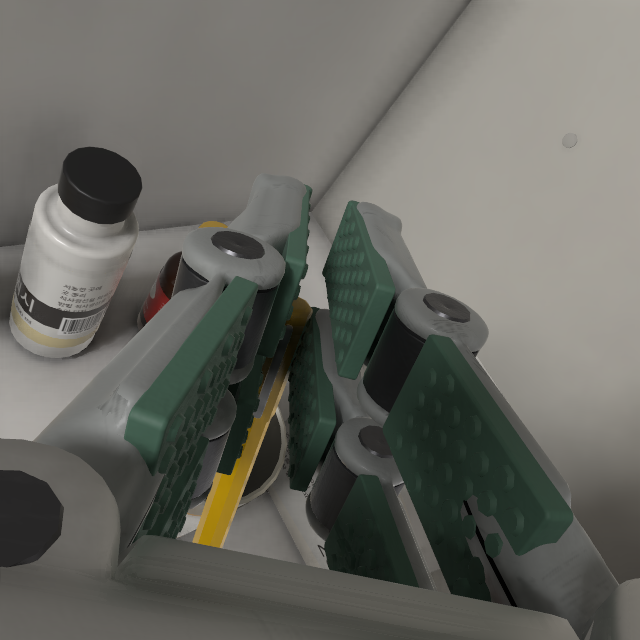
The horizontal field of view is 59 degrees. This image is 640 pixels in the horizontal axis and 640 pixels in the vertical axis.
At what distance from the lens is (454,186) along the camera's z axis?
1.462 ft

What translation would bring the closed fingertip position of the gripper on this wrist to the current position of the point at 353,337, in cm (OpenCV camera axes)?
(1.1, 0.4, -3.0)

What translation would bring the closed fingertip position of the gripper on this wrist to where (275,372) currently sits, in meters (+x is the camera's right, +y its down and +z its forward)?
(-0.006, 0.014, 0.015)

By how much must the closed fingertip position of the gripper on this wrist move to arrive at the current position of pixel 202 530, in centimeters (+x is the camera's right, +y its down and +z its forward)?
(-3.2, 6.7, 4.8)

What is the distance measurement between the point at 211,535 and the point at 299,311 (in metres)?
0.08

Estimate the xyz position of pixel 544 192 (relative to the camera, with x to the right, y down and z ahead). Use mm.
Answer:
(158, -90, 396)

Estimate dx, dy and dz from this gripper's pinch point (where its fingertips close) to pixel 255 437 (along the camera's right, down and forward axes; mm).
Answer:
(-13, 34, 29)

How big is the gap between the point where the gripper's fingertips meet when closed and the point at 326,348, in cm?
1.0

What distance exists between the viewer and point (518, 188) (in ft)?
1.34

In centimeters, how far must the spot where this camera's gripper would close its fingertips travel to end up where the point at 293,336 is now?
1.4

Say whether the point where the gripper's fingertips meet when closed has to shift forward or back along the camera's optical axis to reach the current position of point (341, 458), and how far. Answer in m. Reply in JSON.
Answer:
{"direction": "back", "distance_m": 0.027}

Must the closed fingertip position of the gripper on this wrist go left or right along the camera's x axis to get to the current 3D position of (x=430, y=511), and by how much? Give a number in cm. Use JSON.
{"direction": "right", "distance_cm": 2.0}

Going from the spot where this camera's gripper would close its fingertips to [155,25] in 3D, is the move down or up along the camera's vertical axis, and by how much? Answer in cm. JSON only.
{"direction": "up", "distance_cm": 15.1}

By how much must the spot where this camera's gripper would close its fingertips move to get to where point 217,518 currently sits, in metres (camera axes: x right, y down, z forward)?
(-0.026, 0.062, 0.044)

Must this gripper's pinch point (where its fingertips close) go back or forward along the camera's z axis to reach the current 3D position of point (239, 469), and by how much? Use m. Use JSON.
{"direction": "forward", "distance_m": 0.034}

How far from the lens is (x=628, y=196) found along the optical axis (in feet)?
1.18

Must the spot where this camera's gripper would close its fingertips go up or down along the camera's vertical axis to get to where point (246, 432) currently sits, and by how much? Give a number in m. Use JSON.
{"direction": "down", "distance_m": 0.023}

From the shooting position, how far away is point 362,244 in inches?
4.35
